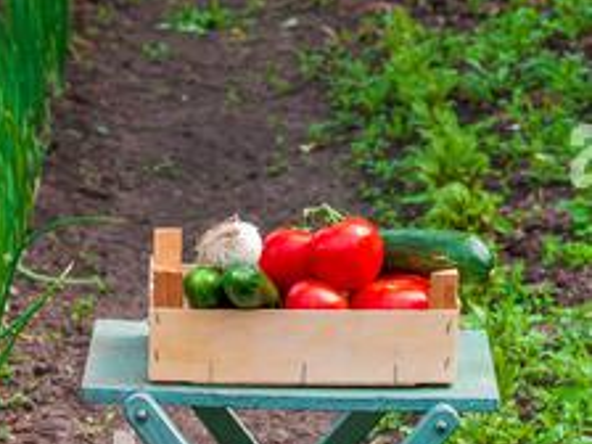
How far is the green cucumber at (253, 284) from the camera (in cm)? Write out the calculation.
Endpoints: (222, 288), (277, 288)
True span ≈ 9.2 cm
Apparent span = 277 - 222 = 55 px
Focal length ≈ 3870 px
Depth = focal length × true span / apparent span = 3870 × 9.2 / 55 = 647.3 cm
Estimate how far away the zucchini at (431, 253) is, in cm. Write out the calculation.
Endpoints: (384, 246), (493, 257)
True span ≈ 19.8 cm
Apparent span = √((493 - 384)² + (257 - 246)²) = 110 px
Depth = focal length × true span / apparent span = 3870 × 19.8 / 110 = 696.6 cm
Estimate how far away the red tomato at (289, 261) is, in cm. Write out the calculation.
Endpoints: (282, 227), (282, 296)
True span ≈ 11.9 cm
Apparent span = 296 - 227 = 69 px
Depth = focal length × true span / apparent span = 3870 × 11.9 / 69 = 667.4 cm
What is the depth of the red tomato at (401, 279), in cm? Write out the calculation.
Endpoints: (379, 279), (429, 283)
True span ≈ 8.9 cm
Apparent span = √((429 - 379)² + (283 - 279)²) = 50 px
Depth = focal length × true span / apparent span = 3870 × 8.9 / 50 = 688.9 cm
